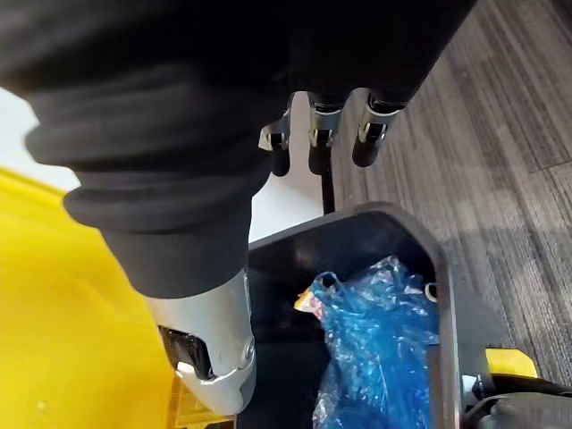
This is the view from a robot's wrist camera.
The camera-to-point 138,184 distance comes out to 5 cm.
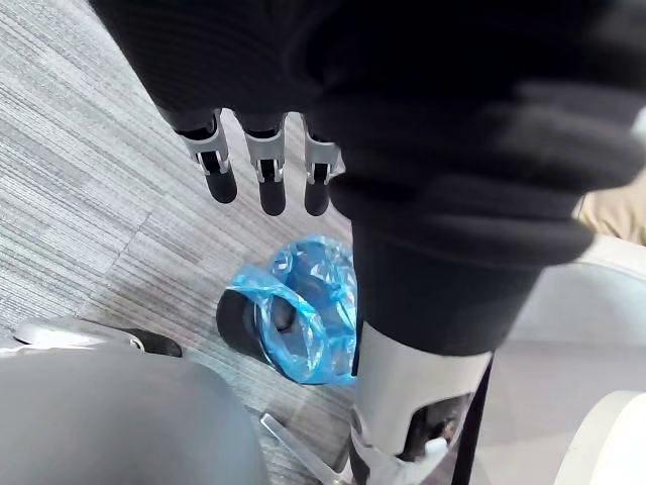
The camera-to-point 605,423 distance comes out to 26 cm.
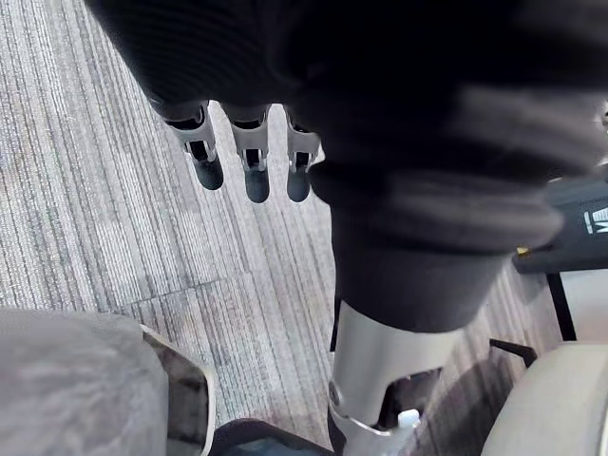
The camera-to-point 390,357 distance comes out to 7 cm.
